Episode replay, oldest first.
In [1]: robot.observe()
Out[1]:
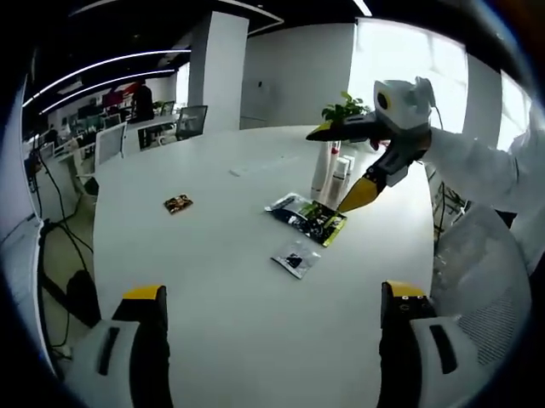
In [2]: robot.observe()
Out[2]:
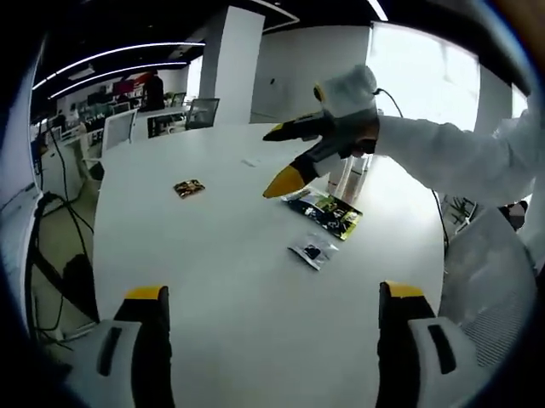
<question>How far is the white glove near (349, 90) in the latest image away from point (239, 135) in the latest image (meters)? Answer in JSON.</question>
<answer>{"result_m": 0.734}</answer>
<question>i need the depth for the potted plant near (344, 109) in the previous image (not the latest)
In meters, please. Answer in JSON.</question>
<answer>{"result_m": 0.966}</answer>
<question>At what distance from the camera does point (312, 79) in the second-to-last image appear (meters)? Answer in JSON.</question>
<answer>{"result_m": 2.339}</answer>
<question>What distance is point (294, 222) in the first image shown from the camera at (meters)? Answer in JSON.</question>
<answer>{"result_m": 0.367}</answer>
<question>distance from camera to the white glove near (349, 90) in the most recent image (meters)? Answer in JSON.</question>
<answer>{"result_m": 0.157}</answer>
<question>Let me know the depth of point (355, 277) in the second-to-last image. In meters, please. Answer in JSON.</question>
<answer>{"result_m": 0.264}</answer>
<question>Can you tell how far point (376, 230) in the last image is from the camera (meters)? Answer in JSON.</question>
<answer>{"result_m": 0.343}</answer>
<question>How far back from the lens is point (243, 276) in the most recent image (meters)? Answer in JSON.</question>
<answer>{"result_m": 0.224}</answer>
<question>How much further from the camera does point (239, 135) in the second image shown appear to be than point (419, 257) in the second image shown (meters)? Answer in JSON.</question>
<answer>{"result_m": 0.532}</answer>
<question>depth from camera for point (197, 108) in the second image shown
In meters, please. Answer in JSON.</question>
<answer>{"result_m": 1.838}</answer>
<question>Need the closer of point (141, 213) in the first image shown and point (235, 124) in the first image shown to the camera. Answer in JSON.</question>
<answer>{"result": "point (141, 213) in the first image shown"}</answer>
